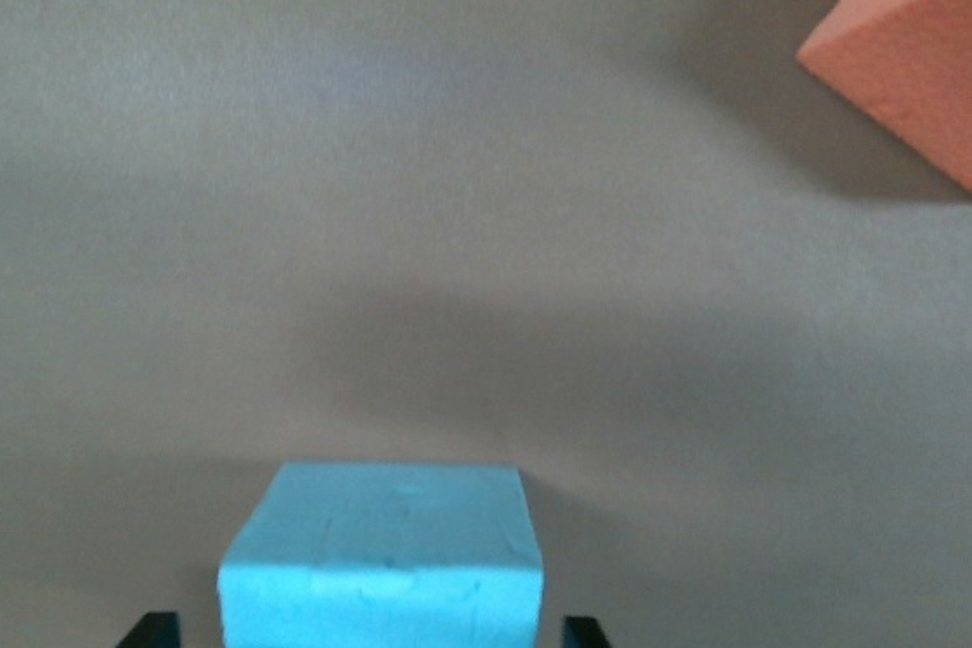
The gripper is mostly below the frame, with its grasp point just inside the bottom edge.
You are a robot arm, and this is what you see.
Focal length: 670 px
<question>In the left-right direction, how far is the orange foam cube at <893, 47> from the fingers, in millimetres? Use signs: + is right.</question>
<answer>+100</answer>
